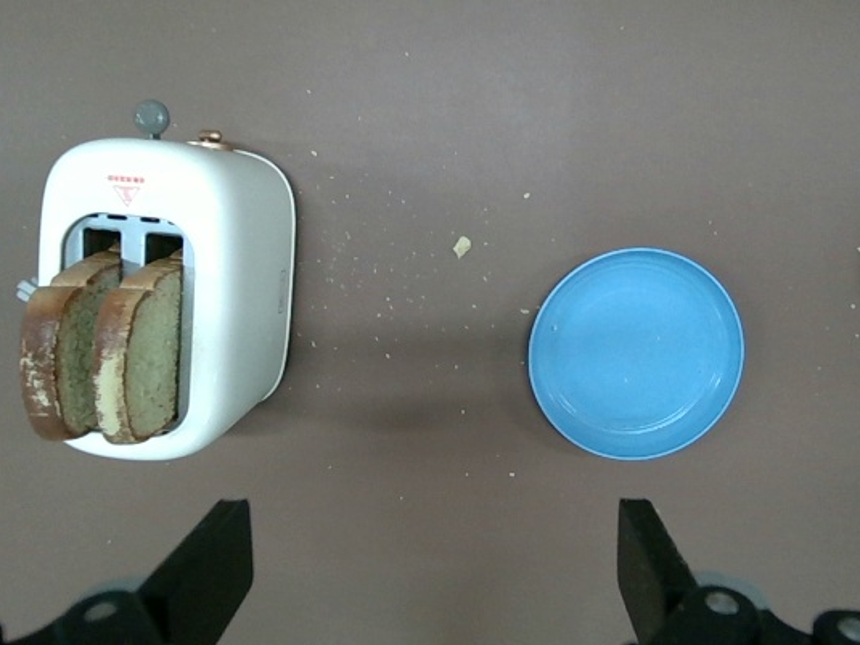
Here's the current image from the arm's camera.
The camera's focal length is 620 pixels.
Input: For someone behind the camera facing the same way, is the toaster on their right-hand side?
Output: no
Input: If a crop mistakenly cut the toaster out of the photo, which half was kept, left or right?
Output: right
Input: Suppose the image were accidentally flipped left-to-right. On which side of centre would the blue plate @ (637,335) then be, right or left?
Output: left
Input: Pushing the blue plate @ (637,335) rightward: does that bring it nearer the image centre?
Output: no
